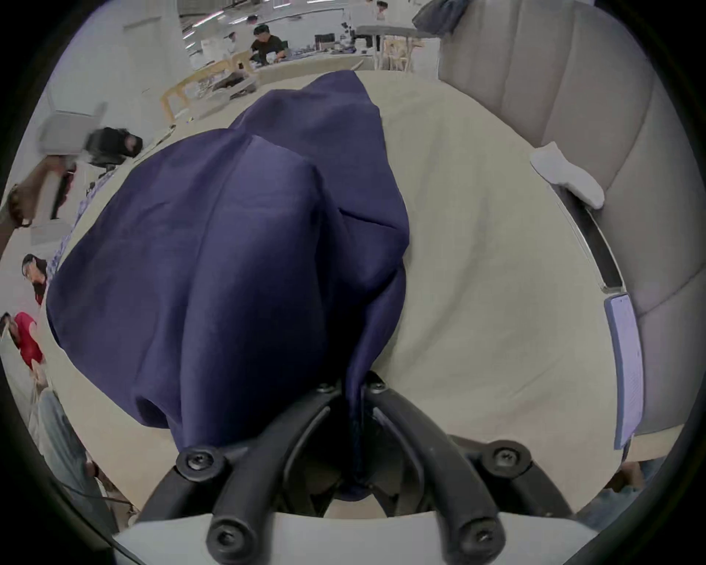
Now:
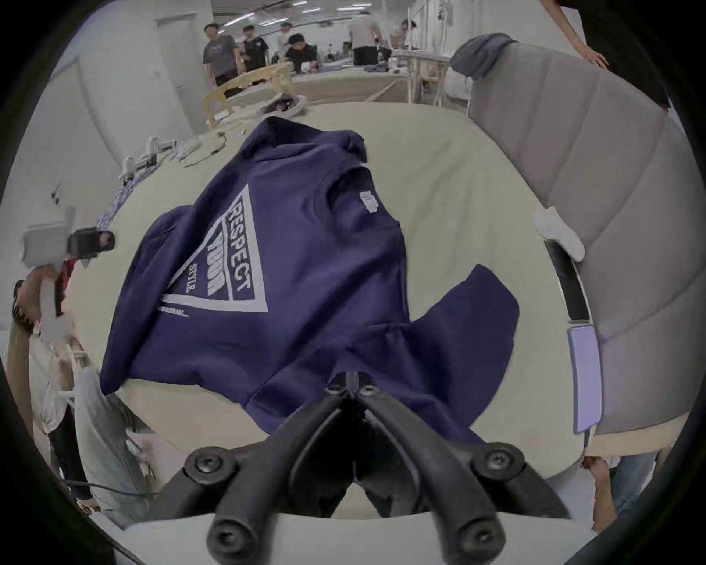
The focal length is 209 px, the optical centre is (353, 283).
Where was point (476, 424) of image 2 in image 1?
hidden
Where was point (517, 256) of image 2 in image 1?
[523, 205]
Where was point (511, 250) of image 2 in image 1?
[514, 196]
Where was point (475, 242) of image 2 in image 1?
[459, 183]
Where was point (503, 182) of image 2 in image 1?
[487, 128]
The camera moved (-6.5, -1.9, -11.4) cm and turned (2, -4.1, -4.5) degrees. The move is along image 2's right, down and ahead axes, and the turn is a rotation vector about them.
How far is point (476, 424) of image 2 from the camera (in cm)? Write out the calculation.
In image 1: hidden, so can't triangulate
Depth ≈ 16.7 cm
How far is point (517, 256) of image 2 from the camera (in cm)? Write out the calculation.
In image 1: (523, 205)
Lens distortion: too large to triangulate
Depth ≈ 26.4 cm
